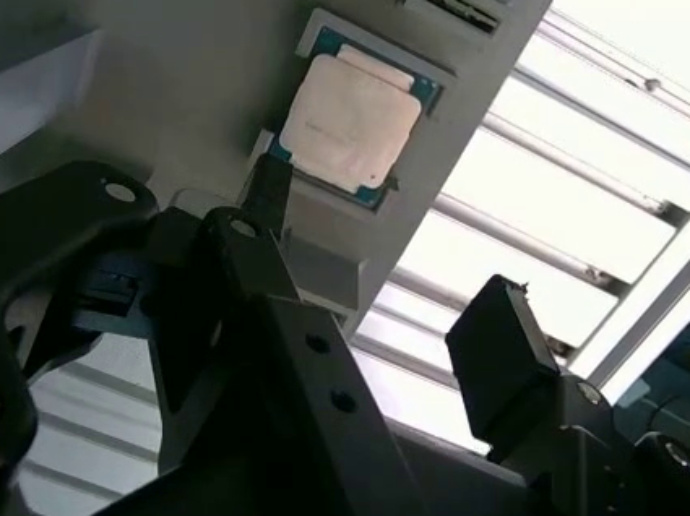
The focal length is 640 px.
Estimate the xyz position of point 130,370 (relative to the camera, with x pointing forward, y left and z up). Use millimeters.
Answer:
(316, 106, -56)

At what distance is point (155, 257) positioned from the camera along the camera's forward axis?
0.10 meters

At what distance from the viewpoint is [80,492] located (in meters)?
0.36

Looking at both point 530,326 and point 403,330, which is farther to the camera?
point 403,330

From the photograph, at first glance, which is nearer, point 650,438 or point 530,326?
point 650,438

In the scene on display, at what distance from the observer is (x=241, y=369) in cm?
9.0

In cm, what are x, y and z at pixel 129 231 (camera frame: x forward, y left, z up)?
(10.1, 3.4, 0.4)

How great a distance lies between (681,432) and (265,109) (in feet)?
4.75

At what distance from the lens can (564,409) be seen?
4.31 inches

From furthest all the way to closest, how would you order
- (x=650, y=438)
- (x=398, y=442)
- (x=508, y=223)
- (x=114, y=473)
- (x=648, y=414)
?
(x=648, y=414), (x=114, y=473), (x=508, y=223), (x=650, y=438), (x=398, y=442)

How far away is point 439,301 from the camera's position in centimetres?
29.5

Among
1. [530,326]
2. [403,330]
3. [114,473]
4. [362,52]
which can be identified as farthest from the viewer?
[114,473]

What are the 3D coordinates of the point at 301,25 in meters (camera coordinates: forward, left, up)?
(0.234, 0.016, 0.084)

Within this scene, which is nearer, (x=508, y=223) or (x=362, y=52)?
(x=362, y=52)

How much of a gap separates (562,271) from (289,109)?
0.14 meters

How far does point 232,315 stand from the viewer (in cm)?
9.5

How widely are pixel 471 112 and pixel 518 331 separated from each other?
0.14m

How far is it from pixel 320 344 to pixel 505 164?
0.20m

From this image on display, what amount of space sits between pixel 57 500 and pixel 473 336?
1.027 ft

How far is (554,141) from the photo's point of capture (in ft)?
0.85

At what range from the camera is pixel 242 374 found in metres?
0.09

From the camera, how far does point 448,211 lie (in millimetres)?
274
